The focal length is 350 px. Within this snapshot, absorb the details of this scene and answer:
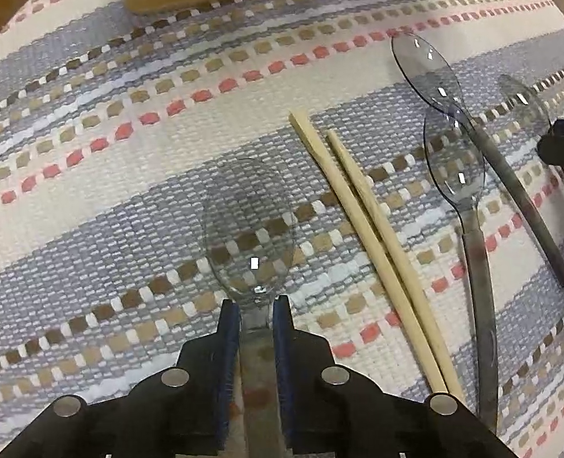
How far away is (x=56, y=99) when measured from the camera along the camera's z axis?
14.3cm

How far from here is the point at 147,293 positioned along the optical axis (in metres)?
0.130

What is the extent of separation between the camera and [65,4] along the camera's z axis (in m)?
0.156

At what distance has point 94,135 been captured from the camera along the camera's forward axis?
0.463ft

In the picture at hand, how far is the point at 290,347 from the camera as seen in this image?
0.307 feet

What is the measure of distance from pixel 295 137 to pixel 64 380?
148 mm

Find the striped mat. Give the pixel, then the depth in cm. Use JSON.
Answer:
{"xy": [85, 200], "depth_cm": 13.5}

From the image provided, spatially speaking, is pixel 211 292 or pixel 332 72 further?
pixel 332 72

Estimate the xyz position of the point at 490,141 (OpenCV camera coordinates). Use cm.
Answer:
(11.9, -4.8, 16.9)

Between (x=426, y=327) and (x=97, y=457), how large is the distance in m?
0.133

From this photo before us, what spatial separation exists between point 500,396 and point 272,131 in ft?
0.574

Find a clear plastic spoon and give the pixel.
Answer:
(249,228)

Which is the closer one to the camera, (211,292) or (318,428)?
(318,428)

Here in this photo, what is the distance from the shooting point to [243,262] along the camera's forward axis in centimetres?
13.8

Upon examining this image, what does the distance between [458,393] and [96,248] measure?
0.173m

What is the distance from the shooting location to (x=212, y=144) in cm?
14.7

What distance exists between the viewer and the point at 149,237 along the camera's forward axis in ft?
0.443

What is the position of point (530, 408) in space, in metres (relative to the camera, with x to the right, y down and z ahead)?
(0.141, 0.099, 0.139)

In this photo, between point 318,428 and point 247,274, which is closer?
point 318,428
